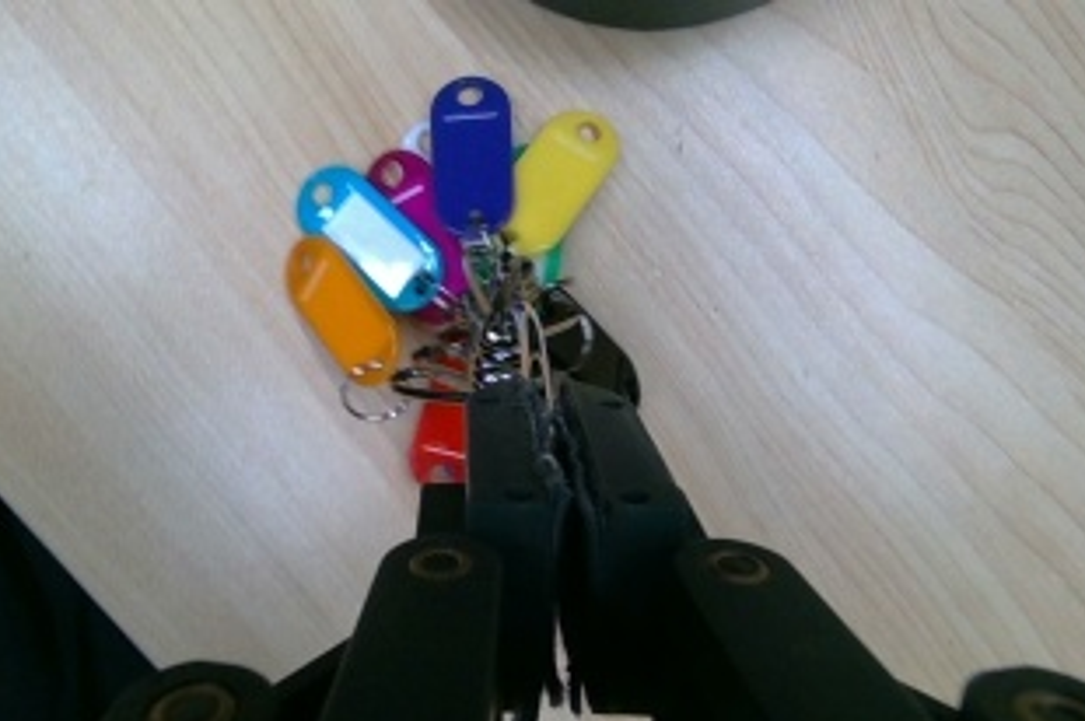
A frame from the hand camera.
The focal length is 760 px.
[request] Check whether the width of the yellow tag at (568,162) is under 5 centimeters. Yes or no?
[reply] Yes.
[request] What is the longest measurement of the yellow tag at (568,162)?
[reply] About 4.2 centimeters.
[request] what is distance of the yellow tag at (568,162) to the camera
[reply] About 20.3 centimeters.
